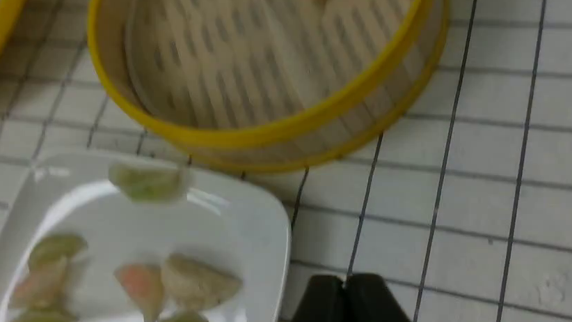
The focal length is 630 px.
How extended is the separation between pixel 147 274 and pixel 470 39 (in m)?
0.278

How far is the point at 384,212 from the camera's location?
41.0cm

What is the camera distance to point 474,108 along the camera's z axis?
415 mm

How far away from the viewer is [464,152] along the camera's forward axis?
406 mm

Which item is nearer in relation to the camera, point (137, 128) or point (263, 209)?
point (263, 209)

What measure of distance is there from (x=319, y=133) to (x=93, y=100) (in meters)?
0.241

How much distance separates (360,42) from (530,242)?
17.1cm

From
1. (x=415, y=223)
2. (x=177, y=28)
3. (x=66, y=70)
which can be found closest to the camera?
(x=415, y=223)

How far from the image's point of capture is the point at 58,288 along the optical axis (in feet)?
1.536

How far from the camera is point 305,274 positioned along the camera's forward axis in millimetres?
414

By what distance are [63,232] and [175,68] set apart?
15.2cm

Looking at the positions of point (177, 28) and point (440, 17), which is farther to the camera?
point (177, 28)

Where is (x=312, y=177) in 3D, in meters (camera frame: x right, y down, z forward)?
(0.018, 0.011, 0.437)

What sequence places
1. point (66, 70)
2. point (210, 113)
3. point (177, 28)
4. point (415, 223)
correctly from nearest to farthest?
point (415, 223)
point (210, 113)
point (177, 28)
point (66, 70)

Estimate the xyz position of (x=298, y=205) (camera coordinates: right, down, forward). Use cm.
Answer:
(0.9, 3.0, 43.3)

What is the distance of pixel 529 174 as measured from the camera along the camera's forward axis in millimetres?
387

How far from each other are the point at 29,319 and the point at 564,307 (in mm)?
361

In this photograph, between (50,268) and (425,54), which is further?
(50,268)

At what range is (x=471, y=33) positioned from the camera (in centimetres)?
43.8

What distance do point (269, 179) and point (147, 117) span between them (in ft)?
0.307

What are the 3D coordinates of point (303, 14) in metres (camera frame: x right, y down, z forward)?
(0.013, -0.106, 0.456)

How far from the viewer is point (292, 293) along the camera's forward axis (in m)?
0.413

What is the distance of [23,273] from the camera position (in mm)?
490
